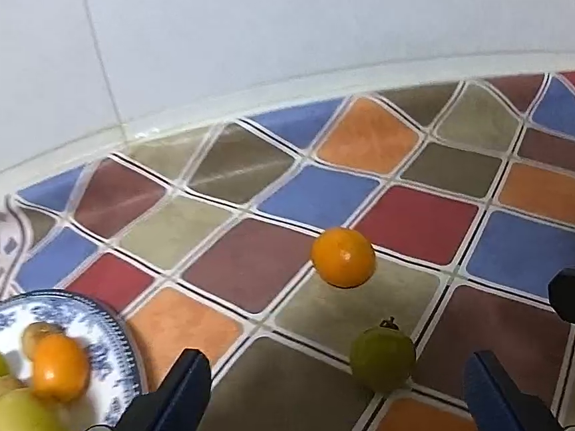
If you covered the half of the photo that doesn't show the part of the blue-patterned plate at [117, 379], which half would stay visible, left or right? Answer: left
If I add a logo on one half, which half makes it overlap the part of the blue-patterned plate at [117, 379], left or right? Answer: left
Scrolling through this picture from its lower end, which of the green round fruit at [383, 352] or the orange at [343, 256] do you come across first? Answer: the green round fruit
